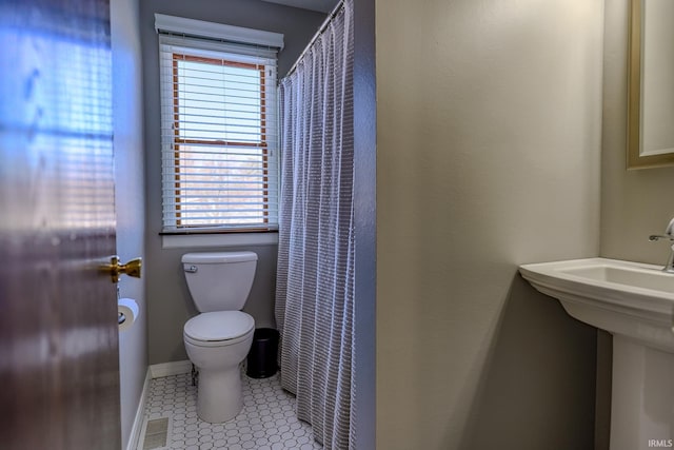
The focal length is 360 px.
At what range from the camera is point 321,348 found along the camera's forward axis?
173 cm

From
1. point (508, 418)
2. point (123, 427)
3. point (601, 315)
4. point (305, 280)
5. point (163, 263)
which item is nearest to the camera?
point (601, 315)

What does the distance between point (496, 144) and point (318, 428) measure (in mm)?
1470

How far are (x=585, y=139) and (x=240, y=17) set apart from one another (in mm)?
2225

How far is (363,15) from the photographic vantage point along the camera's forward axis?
109 centimetres

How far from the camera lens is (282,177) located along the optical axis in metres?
2.37

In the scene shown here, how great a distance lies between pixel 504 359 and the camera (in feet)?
4.07

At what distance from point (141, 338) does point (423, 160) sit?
6.13 feet

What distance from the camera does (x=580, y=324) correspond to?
1370mm

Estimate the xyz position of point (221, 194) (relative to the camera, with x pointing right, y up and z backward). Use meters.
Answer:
(-0.79, 0.21, -2.45)

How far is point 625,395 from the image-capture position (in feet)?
3.61

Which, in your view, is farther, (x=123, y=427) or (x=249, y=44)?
(x=249, y=44)

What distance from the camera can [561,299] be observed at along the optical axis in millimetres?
1114

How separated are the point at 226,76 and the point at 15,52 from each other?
2.25 meters

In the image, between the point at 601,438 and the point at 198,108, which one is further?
the point at 198,108

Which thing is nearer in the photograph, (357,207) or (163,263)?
(357,207)

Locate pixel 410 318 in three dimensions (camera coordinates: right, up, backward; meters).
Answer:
(0.22, -0.29, -1.10)

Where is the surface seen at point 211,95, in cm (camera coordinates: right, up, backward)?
(-84, 87, -240)

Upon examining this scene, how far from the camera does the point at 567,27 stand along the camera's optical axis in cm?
130

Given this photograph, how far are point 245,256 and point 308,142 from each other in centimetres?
86

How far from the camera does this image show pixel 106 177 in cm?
81

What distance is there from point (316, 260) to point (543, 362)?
1068 millimetres

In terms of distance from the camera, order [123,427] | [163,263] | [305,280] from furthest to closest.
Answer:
[163,263]
[305,280]
[123,427]
